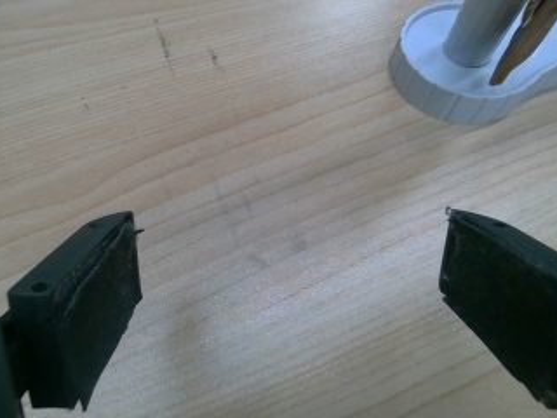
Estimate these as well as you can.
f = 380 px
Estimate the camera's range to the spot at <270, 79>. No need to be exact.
17cm from the camera.
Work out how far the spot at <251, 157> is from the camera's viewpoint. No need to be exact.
I'd say 15cm.
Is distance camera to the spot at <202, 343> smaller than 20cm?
yep
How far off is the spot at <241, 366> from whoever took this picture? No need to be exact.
Approximately 12cm.
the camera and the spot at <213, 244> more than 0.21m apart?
nope
